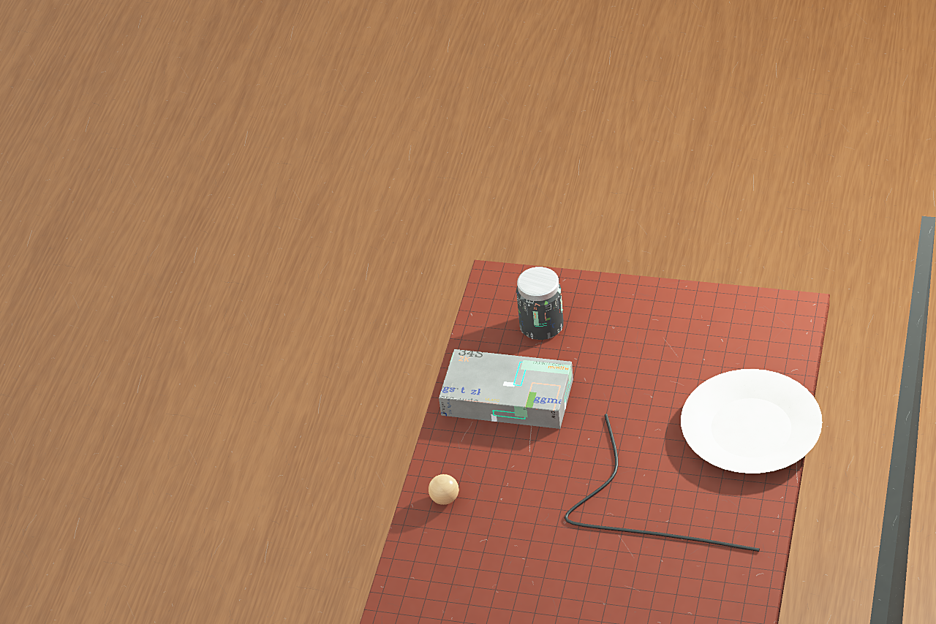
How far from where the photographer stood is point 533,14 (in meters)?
5.421

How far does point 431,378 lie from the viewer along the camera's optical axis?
4.617 m

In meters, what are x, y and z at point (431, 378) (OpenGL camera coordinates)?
(-0.072, -0.134, -4.617)

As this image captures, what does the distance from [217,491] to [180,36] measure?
4.727ft

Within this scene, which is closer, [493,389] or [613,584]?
[613,584]

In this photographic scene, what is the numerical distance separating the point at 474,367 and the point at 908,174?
72.15 inches

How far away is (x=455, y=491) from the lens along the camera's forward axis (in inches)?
127.55

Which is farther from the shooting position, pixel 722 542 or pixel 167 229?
pixel 167 229

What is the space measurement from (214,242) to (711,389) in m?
1.853

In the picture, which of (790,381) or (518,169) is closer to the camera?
(790,381)

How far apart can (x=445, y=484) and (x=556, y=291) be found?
36.6 cm

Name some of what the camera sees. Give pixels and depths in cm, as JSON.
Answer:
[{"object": "jar", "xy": [540, 303], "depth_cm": 341.5}]

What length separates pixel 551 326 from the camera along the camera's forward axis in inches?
135.93

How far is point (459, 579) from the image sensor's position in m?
3.165

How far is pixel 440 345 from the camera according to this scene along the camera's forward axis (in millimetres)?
4681

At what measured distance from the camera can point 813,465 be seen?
4.374 m

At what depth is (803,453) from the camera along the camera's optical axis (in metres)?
3.248

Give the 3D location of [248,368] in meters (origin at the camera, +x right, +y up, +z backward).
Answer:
(-0.446, -0.115, -4.679)
